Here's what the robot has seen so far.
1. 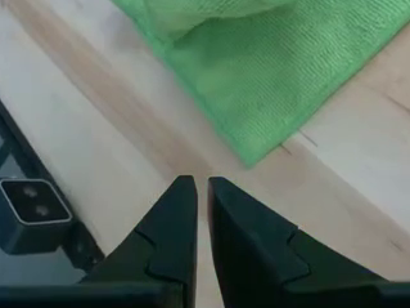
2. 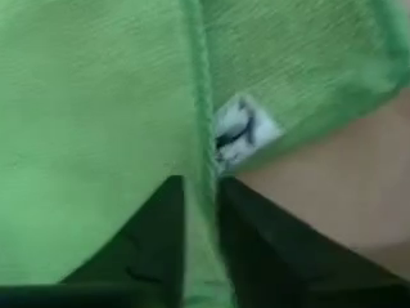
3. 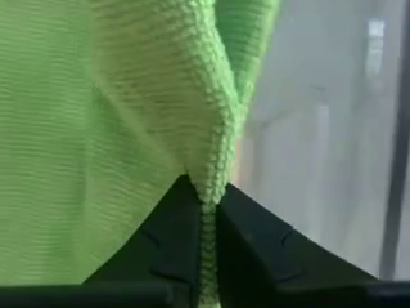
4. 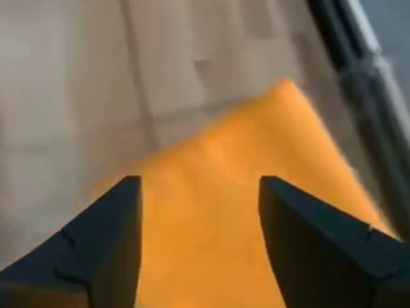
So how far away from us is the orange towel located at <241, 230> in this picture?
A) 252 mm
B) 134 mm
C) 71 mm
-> A) 252 mm
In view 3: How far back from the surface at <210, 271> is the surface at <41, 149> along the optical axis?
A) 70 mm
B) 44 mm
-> A) 70 mm
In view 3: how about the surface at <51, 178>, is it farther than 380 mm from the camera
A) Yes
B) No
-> B) No
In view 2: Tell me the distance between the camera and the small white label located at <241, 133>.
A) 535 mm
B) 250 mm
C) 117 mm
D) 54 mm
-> C) 117 mm
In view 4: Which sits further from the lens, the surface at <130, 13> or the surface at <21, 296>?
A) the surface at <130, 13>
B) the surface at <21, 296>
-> A) the surface at <130, 13>
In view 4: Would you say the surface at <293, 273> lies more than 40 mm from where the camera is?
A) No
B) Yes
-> B) Yes
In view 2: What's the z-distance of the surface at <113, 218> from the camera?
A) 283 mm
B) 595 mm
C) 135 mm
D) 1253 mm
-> C) 135 mm
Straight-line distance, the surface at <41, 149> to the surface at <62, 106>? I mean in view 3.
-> 19 mm.
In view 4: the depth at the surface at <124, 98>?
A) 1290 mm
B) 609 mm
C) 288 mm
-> C) 288 mm
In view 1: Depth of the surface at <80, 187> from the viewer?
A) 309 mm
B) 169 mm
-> A) 309 mm
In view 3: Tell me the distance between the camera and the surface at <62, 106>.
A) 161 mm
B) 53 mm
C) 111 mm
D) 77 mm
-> A) 161 mm
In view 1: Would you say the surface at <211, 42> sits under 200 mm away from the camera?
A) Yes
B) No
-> B) No
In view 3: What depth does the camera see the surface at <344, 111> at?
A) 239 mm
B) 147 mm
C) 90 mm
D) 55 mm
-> A) 239 mm
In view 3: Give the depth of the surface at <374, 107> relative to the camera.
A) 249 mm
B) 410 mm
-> A) 249 mm
